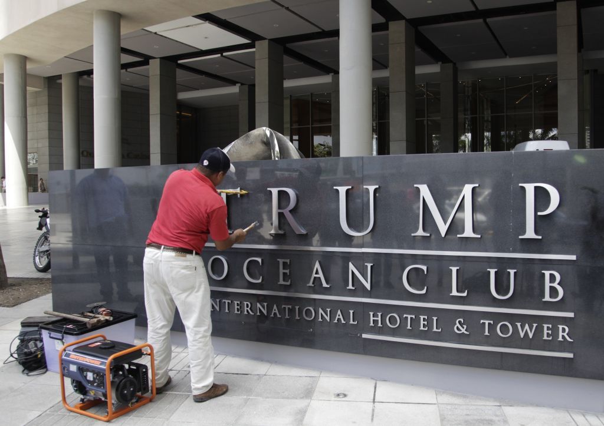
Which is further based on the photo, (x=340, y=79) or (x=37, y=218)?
(x=37, y=218)

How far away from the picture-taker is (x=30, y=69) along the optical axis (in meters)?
30.2

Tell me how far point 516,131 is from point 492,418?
87.4 ft

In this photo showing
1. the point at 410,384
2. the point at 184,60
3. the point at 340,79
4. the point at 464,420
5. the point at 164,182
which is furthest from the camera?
the point at 184,60

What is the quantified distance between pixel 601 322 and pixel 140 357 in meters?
3.54

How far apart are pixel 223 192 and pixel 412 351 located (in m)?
2.33

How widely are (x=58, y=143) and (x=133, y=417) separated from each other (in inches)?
1384

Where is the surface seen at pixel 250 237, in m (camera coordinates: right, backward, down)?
(-0.50, -5.17, 0.24)

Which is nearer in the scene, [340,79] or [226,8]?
[340,79]

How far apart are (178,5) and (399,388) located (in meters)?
13.8

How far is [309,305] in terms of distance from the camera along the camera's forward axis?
194 inches

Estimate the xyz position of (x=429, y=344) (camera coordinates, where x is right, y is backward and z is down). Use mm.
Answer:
(1071, -4406, 1108)

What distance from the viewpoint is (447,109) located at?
2406 cm

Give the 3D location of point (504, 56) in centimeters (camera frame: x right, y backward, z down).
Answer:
(939, -2423, -724)

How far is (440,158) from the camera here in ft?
14.1

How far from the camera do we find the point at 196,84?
3136 cm

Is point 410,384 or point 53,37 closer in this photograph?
point 410,384

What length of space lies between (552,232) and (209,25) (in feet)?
58.6

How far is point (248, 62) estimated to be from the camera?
83.6 ft

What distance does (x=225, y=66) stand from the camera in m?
26.3

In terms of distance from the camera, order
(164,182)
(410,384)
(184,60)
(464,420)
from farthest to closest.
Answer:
(184,60) → (164,182) → (410,384) → (464,420)

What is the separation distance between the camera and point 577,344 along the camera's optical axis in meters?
3.96

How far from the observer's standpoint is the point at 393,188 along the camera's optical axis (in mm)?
4520
